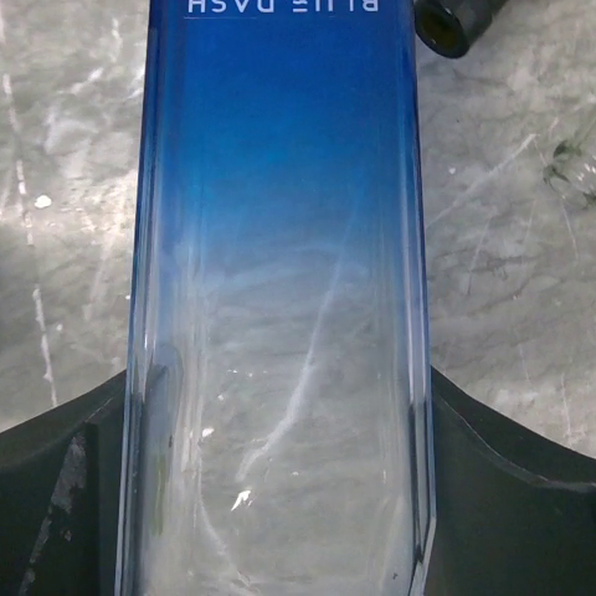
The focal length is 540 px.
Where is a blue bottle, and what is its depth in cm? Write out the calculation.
Pixel: (276, 484)
Edge pixels: (133, 298), (425, 298)
Apparent size = 425 - 133 = 292 px
Actual size ≈ 5.8 cm
Depth = focal length × actual size / apparent size = 540 × 5.8 / 292 = 10.7 cm
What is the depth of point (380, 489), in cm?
10.2
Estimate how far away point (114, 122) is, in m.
0.26
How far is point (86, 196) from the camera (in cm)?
26.0
